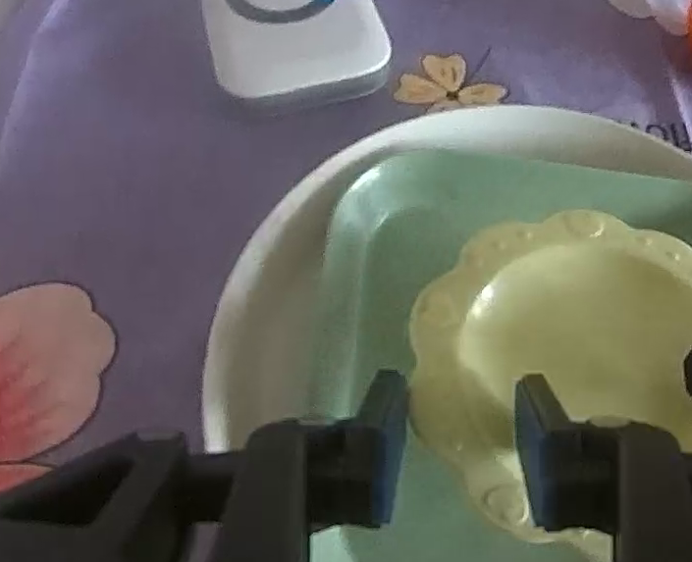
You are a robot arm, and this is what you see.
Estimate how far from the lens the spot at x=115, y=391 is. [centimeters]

Looks like 20.2 centimeters.

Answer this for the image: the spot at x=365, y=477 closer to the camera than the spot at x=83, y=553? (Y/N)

N

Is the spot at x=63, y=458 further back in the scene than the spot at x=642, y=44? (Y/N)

N

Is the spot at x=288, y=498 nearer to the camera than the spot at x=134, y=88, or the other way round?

The nearer one is the spot at x=288, y=498.

